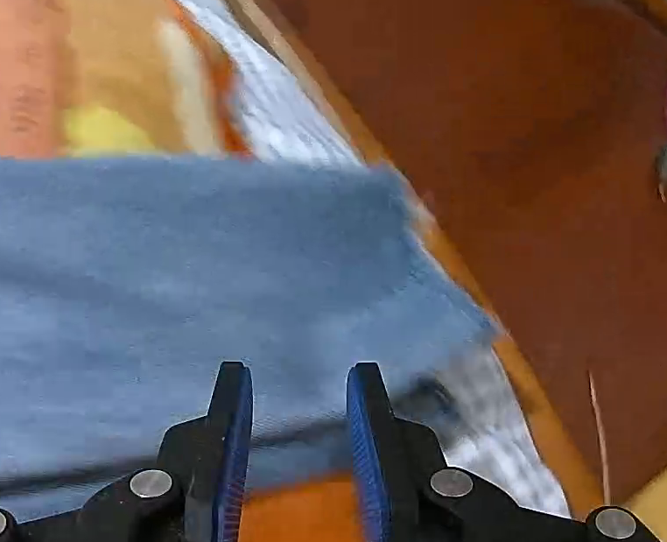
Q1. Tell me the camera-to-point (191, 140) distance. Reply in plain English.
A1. I'd estimate 257 mm.

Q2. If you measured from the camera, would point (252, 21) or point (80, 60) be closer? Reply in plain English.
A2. Closer: point (80, 60)

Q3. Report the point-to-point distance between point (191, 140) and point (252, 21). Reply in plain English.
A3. Roughly 277 mm.

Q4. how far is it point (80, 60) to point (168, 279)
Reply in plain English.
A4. Approximately 156 mm.

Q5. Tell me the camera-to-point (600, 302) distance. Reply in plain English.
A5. 682 mm from the camera.

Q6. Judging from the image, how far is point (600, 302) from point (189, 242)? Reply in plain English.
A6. They're about 649 mm apart.

